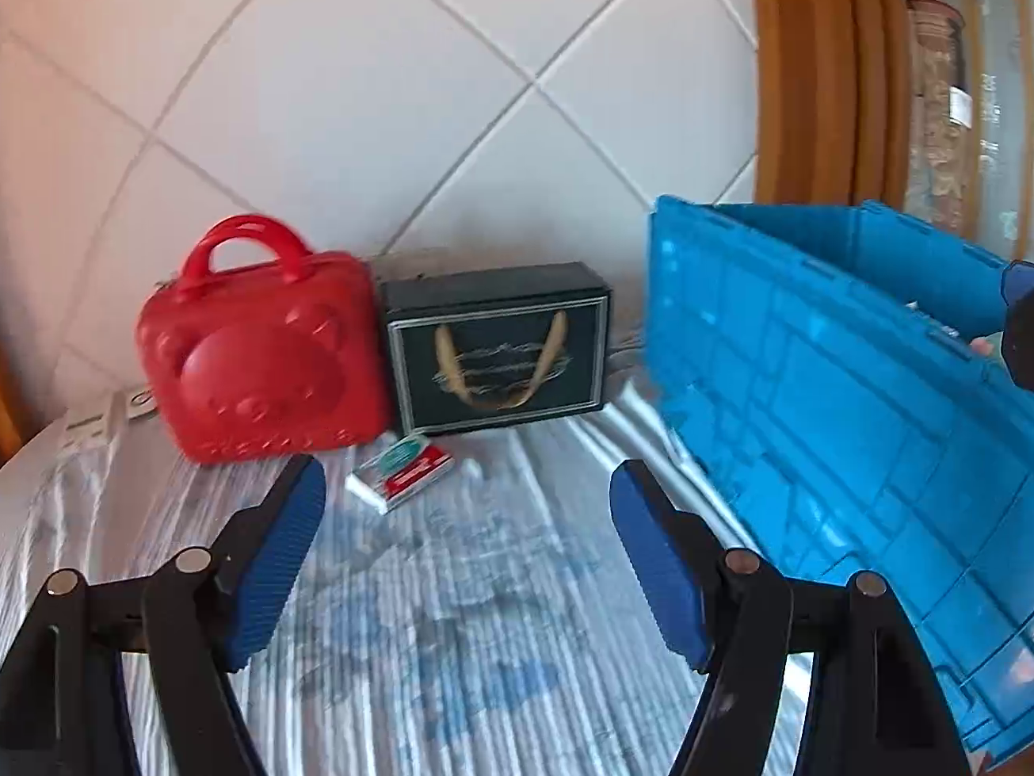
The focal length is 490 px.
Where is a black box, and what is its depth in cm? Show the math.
Position in the image: (471, 334)
Opposite edges: (390, 360), (608, 335)
Apparent span = sqrt((608 - 390)**2 + (360 - 335)**2) = 219 px
Actual span ~ 26.7 cm
Depth = focal length * actual span / apparent span = 490 * 26.7 / 219 = 59.7 cm
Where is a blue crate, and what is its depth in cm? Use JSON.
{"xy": [863, 441], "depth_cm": 21.8}
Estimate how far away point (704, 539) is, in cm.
7.9
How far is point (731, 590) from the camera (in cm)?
6.5
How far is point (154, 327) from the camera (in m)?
0.462
